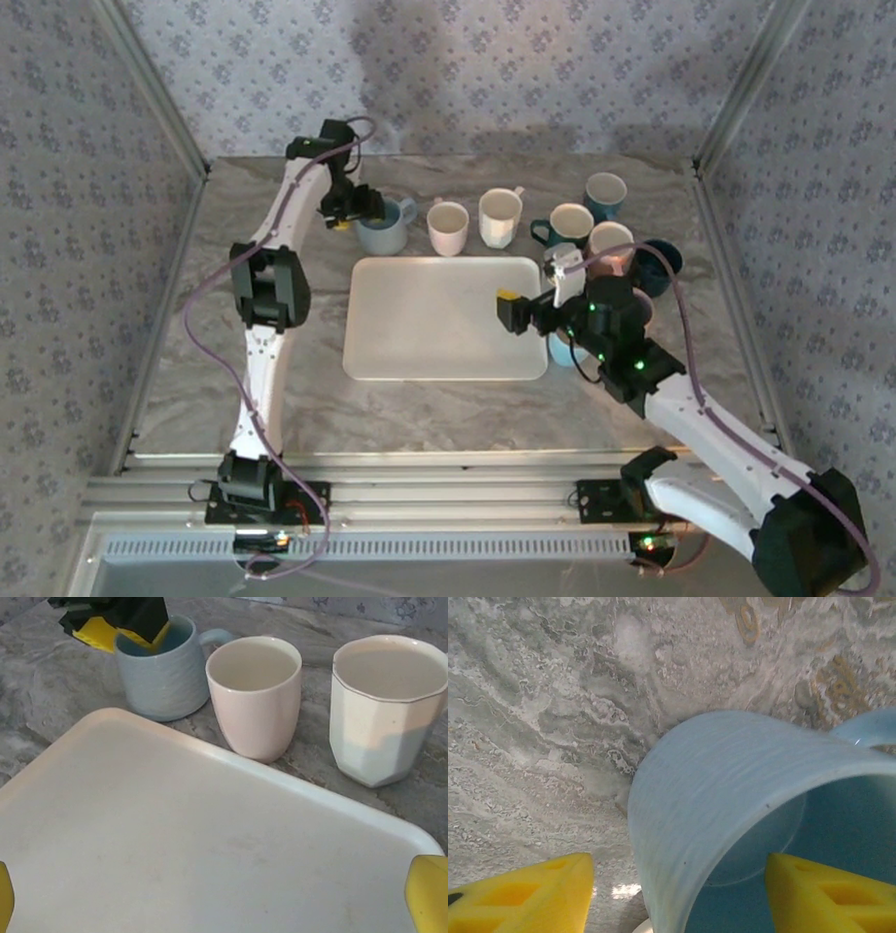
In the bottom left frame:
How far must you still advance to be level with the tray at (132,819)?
8.9 inches
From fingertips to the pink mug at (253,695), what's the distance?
9.2 inches
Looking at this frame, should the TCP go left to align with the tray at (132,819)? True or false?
true
